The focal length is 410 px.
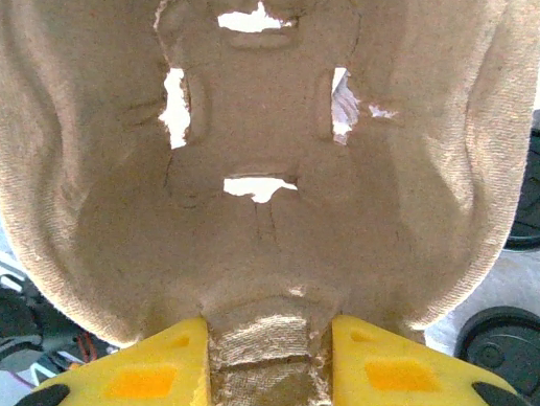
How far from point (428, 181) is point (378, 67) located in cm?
2.9

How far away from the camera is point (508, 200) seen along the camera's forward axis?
3.24 inches

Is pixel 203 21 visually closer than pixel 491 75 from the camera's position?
No

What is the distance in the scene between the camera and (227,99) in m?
0.104

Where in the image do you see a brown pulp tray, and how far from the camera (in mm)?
[254, 133], 107 mm

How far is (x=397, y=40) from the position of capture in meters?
0.089

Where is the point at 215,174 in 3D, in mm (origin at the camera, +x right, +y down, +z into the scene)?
(-14, -8, 108)

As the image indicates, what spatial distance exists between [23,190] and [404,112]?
0.080 meters

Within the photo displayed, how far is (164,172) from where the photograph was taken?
0.104 m

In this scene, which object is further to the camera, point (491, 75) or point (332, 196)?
point (332, 196)

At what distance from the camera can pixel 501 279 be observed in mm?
381

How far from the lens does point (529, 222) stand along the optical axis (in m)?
0.274

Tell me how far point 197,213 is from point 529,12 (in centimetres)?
8.2

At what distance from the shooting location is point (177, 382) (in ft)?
0.217

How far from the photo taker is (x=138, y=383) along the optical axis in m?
0.073

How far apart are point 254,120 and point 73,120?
44 mm

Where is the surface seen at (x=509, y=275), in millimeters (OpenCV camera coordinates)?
(221, 67, 379)

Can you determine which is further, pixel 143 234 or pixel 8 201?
pixel 143 234
